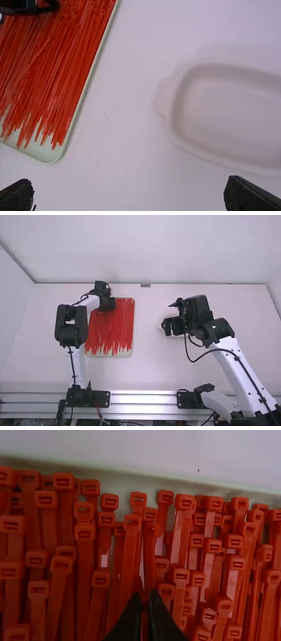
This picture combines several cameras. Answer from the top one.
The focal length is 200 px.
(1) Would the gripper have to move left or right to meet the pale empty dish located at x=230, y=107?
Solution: Pretty sure it's right.
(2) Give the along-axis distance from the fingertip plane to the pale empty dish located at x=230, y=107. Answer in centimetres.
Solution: Still 22 centimetres.
